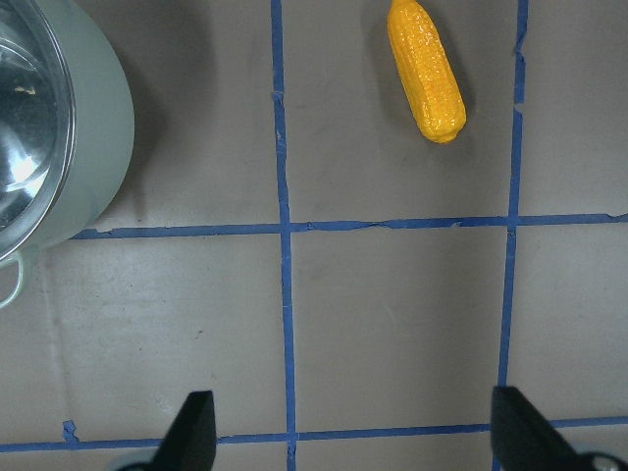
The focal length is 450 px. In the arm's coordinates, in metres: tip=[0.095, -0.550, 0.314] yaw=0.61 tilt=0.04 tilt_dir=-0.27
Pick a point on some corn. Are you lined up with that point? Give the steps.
Corn: pixel (433, 92)
Going straight down, the gripper lands at: (320, 253)
Offset right in the image ≈ 0.101 m
Offset up in the image ≈ 0.153 m
Image right, in the arm's axes = (cos(yaw), sin(yaw)) = (cos(0.61), sin(0.61)) = (0.820, 0.573)
Image up, in the arm's axes = (-sin(yaw), cos(yaw)) = (-0.573, 0.820)
Move = offset right · image right + offset up · image up = 0.101 · (0.820, 0.573) + 0.153 · (-0.573, 0.820) = (-0.005, 0.183) m
New position = tip + move = (0.095, -0.550) + (-0.005, 0.183) = (0.090, -0.367) m
Length of the move = √((-0.005)² + 0.183²) = 0.183 m
Lined up (within 0.02 m)? 0.183 ≥ 0.02, so no
